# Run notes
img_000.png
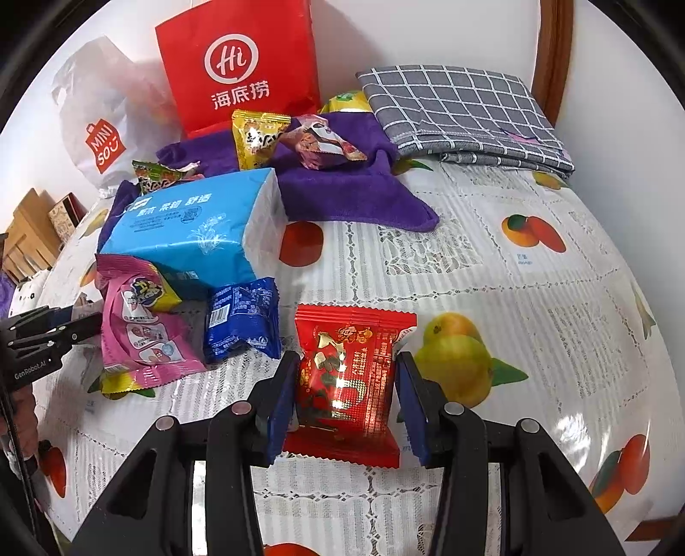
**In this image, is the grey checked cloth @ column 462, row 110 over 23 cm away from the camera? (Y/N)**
Y

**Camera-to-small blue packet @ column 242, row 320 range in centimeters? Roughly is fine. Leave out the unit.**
15

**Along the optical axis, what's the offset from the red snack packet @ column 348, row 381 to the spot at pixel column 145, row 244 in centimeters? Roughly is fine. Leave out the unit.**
4

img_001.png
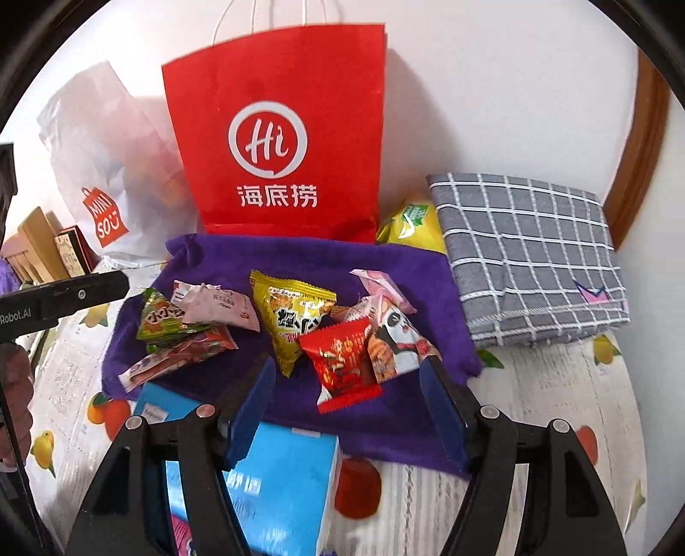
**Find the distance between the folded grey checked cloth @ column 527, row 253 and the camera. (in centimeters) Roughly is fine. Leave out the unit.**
28

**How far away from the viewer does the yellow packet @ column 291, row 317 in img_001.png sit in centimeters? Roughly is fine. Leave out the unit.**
19

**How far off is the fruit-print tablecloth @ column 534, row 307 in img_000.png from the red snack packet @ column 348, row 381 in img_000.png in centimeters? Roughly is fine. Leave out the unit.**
16

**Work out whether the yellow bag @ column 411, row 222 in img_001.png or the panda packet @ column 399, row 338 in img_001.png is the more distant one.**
yellow bag

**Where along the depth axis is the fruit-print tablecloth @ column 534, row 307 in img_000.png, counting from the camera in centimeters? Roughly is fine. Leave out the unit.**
16

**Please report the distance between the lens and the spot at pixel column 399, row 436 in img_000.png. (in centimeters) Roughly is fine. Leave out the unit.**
12

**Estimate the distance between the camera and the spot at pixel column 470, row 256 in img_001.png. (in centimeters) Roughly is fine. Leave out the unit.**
26

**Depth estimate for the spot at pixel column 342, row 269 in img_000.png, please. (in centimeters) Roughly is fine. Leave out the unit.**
19

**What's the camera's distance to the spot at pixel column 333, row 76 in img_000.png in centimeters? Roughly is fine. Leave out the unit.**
36

